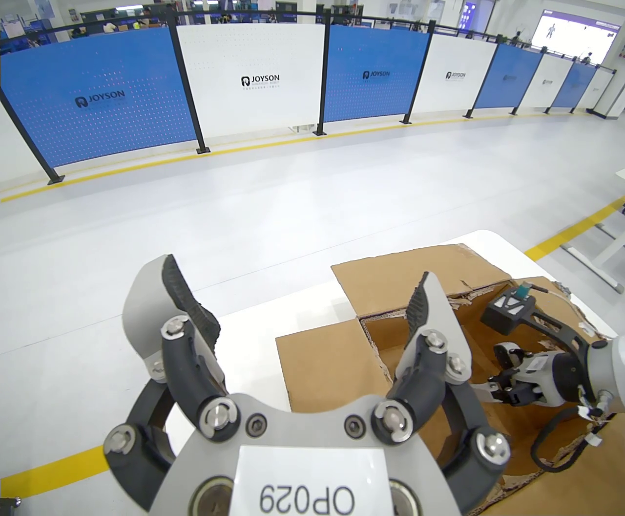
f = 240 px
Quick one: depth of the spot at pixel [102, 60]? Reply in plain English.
The camera is separated from the spot at pixel [102, 60] by 1.64 metres.
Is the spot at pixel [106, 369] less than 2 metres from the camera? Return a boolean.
True
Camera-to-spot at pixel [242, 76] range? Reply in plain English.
The spot at pixel [242, 76] appears at a camera distance of 2.13 metres.
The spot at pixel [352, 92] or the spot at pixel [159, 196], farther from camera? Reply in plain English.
Between the spot at pixel [352, 92] and the spot at pixel [159, 196], the more distant from the lens is the spot at pixel [352, 92].
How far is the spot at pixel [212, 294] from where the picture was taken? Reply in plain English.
The distance from the camera to the spot at pixel [212, 294] is 1.28 metres.
